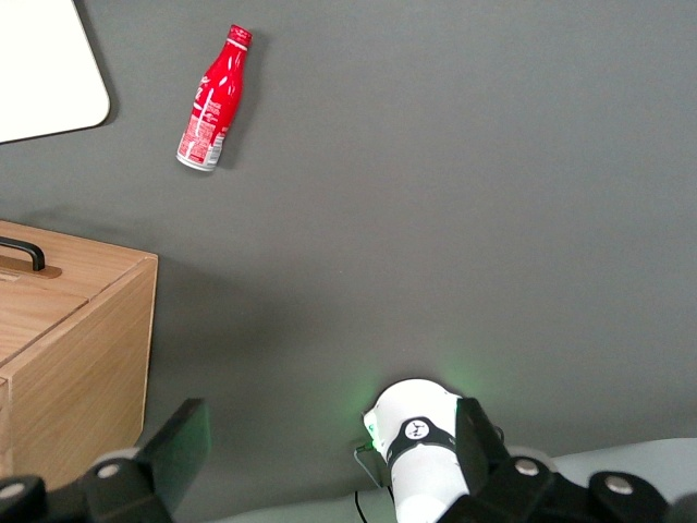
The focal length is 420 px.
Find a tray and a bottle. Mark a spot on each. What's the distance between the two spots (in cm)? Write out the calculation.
Tray: at (44, 65), depth ≈ 55.5 cm
Bottle: at (212, 100), depth ≈ 53.1 cm
Difference across the image ≈ 24.1 cm
Depth difference = 55.5 - 53.1 = 2.4 cm
Straight-line distance = sqrt(difference across the image^2 + depth difference^2) = sqrt(24.1^2 + 2.4^2) = 24.2 cm
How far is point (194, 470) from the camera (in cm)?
12.7
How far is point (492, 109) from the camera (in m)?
0.596
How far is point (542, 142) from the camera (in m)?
0.614
